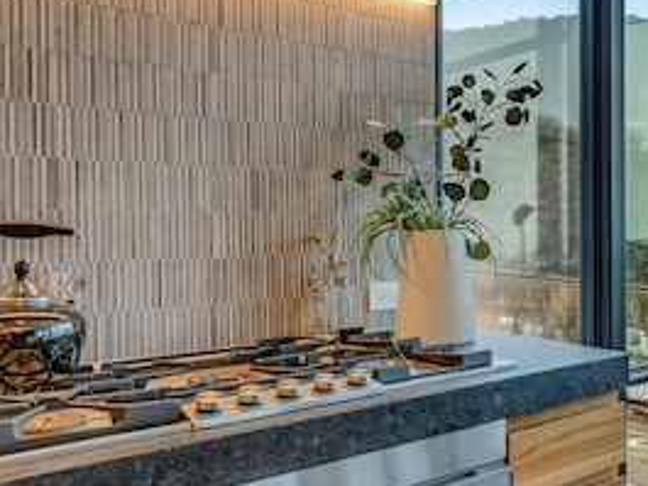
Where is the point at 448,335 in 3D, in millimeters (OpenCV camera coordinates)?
(285, 208, 1603)

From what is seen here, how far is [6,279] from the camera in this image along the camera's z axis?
5.11 ft

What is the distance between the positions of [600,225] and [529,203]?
294 mm

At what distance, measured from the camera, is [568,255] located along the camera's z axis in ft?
8.49

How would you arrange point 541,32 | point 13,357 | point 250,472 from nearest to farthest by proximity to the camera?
point 250,472 < point 13,357 < point 541,32

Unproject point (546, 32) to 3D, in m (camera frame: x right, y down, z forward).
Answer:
(0.82, -0.77, 2.55)

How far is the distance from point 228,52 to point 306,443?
104 centimetres

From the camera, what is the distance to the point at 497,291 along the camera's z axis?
7.98 feet

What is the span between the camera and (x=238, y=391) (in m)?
1.24

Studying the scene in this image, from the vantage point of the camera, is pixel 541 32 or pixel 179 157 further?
pixel 541 32

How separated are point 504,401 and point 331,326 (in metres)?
0.64

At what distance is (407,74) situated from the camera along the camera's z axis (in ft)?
6.71

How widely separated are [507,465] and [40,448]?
77 cm

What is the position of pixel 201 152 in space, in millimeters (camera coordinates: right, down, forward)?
(-265, -209, 1752)

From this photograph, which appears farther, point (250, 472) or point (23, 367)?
point (23, 367)

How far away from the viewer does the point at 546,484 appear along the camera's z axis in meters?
1.37

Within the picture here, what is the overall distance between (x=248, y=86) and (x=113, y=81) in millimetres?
303

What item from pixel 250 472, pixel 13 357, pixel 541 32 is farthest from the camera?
pixel 541 32

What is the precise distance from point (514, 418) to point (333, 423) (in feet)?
1.34

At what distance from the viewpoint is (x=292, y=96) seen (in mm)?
1865

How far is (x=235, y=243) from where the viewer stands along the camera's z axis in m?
1.80

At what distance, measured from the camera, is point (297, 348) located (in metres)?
1.65

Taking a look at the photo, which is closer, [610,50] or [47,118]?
[47,118]
